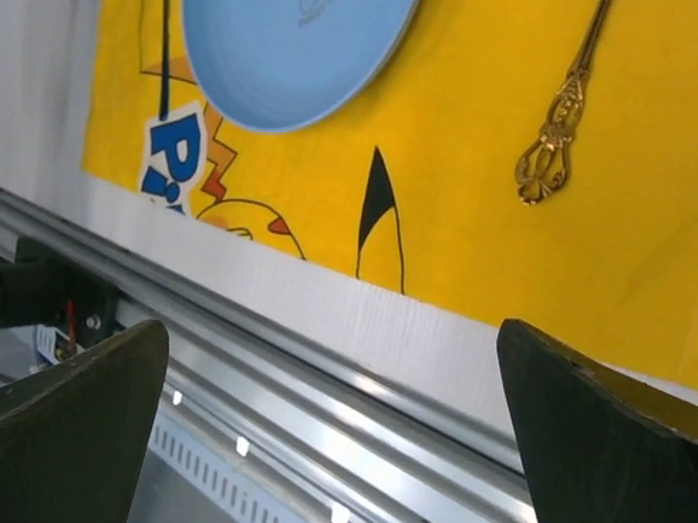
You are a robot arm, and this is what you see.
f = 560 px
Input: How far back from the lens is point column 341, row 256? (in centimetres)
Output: Around 34.5 cm.
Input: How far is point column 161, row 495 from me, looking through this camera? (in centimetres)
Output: Around 47.1 cm.
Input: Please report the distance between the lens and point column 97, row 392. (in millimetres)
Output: Around 106 mm.
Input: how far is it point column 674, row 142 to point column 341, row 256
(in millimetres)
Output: Around 187 mm.
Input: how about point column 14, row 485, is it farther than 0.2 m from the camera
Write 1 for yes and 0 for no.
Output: 0
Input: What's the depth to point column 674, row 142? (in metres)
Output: Around 0.232 m.
